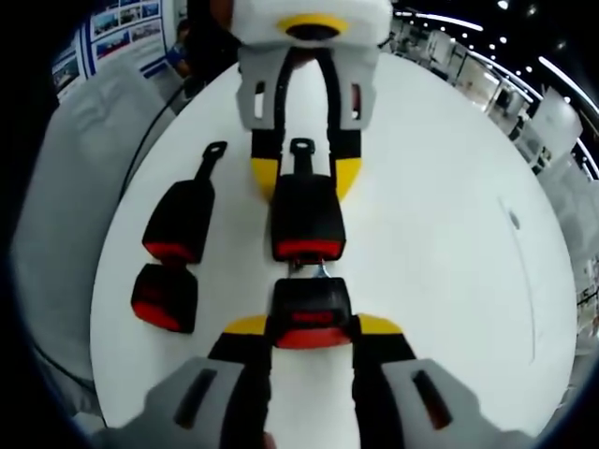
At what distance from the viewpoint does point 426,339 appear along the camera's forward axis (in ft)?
0.400

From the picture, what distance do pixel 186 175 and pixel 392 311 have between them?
0.247 metres

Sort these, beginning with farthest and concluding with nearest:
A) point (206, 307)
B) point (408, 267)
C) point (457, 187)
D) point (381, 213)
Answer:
1. point (457, 187)
2. point (381, 213)
3. point (408, 267)
4. point (206, 307)

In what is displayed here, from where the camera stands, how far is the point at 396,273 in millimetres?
150

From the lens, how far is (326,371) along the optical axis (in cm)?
11.2

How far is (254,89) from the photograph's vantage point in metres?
0.103

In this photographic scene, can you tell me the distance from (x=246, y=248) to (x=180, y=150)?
7.29 inches

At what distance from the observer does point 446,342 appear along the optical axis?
118mm

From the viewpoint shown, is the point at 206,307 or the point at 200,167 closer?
the point at 206,307

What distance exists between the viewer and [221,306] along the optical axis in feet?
0.427

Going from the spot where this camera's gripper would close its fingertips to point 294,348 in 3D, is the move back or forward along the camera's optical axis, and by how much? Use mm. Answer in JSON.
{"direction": "back", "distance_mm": 19}

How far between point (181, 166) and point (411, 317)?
0.287 meters

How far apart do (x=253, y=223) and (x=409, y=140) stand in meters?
0.261

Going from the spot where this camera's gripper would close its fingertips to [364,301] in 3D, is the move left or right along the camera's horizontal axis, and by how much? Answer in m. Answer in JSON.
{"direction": "right", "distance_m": 0.041}

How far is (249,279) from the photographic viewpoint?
142 mm

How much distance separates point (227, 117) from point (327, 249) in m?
0.263

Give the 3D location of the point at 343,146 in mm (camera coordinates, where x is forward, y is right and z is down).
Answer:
(131, 27, -59)

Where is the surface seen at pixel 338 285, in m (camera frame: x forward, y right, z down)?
(0.123, 0.021, 0.037)

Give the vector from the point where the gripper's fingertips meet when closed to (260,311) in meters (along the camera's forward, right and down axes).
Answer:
(0.006, -0.036, -0.003)

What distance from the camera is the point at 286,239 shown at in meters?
0.128

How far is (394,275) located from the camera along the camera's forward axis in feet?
0.491

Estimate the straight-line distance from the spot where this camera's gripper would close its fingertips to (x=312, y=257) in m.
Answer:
0.044

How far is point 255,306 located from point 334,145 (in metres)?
0.128

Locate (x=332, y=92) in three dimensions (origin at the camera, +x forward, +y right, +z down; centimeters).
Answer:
(11.2, 1.9, -9.4)

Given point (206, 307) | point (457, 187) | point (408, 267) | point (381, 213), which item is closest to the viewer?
point (206, 307)

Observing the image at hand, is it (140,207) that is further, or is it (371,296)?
(140,207)

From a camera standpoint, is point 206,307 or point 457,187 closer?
point 206,307
